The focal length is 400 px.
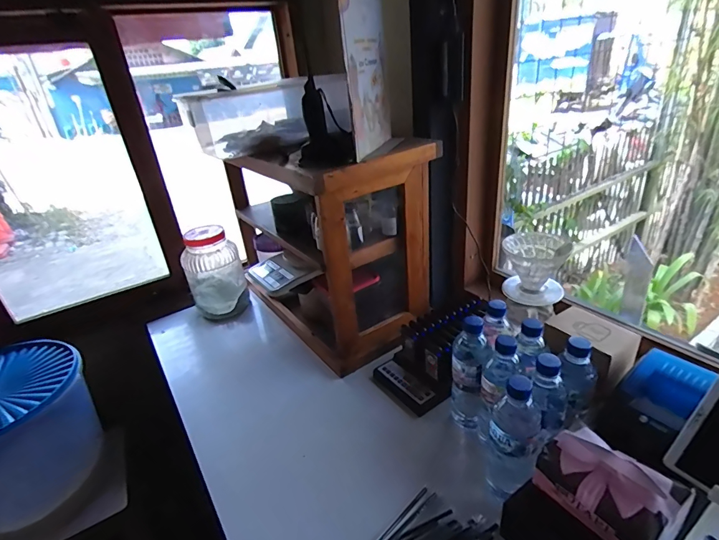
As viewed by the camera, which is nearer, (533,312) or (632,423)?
(632,423)

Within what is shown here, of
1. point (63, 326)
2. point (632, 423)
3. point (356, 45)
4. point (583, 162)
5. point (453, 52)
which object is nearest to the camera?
point (632, 423)

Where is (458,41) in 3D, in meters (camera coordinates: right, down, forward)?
(0.191, -0.438, 0.765)

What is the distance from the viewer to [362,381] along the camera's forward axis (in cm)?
87.5

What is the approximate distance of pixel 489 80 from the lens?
829 millimetres

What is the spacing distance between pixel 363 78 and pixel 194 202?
0.74 m

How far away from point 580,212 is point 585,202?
67 mm

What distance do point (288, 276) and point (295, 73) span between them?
26.83 inches

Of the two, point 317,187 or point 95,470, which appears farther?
point 95,470

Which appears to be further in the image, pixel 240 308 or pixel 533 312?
pixel 240 308

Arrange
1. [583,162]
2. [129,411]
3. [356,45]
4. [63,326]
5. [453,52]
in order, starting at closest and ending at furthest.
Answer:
[356,45] < [453,52] < [63,326] < [129,411] < [583,162]

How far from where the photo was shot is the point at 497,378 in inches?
24.39

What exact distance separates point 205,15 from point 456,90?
66.2 centimetres

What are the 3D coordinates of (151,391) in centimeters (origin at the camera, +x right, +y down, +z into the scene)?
(-61.1, 35.8, 117.2)

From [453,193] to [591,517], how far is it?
68.5 centimetres

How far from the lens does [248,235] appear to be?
45.84 inches

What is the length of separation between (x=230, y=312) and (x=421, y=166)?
26.76 inches

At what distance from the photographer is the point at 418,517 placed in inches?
23.65

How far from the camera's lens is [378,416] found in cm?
82.3

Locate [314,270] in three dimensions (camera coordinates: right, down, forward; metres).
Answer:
(-0.103, 0.002, 0.923)

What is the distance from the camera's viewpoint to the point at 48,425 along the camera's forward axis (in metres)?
0.95

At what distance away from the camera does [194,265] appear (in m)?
1.05

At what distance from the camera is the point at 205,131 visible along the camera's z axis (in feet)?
3.03
